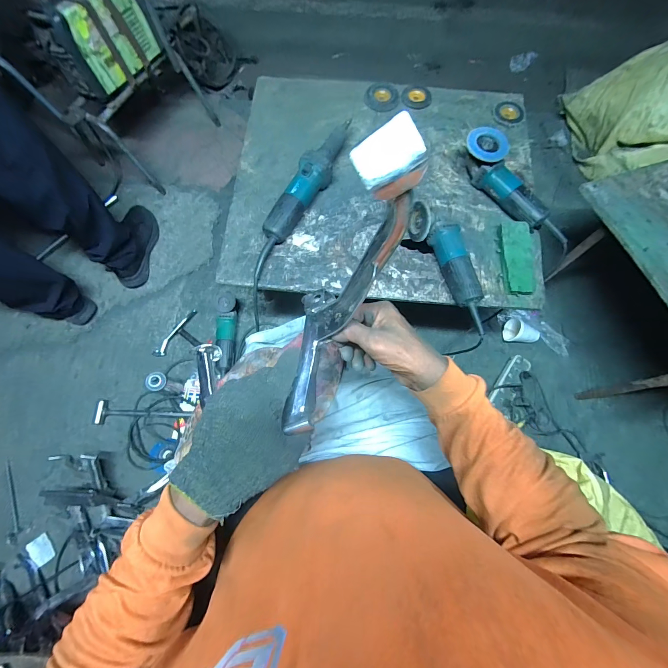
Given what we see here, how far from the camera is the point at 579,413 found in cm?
101.7

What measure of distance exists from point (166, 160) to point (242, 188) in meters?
0.711

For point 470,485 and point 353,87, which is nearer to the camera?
point 470,485

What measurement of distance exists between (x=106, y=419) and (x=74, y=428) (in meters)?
0.082

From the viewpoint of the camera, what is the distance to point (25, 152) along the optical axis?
660 mm

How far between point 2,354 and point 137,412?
53.1 centimetres

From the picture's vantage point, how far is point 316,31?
1.611 metres

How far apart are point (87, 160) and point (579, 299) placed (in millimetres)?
1941

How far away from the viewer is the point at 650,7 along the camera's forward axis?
1514 mm

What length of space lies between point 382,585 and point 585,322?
1.290 metres

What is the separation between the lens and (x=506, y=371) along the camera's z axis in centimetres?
102.9

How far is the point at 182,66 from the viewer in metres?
1.110

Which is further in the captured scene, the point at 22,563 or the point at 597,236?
the point at 22,563

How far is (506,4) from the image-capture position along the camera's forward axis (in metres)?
1.713

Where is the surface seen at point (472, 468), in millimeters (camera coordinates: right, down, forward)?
(151, 147, 344)

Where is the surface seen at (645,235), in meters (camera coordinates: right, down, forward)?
(0.705, -0.223, 0.715)

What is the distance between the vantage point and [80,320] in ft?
3.609

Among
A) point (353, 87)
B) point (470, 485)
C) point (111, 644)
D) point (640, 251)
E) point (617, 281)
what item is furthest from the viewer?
point (617, 281)

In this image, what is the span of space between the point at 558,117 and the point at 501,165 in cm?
89.7

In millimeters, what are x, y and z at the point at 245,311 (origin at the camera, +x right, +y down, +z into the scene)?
(-315, -80, 1125)

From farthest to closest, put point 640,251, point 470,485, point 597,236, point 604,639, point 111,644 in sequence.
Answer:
1. point 597,236
2. point 640,251
3. point 470,485
4. point 111,644
5. point 604,639

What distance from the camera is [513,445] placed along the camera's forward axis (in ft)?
1.065

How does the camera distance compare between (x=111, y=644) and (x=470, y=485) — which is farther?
(x=470, y=485)
